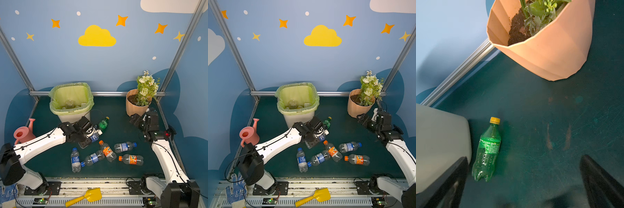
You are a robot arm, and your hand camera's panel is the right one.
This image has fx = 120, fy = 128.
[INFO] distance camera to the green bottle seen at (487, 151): 33 cm.
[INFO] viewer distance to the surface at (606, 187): 7 cm.
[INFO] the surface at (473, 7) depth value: 34 cm.
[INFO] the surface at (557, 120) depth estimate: 29 cm.
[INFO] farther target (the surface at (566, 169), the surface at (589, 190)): The surface at (566, 169).
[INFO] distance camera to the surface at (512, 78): 41 cm.
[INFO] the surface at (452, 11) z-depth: 34 cm.
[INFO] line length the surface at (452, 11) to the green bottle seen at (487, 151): 40 cm.
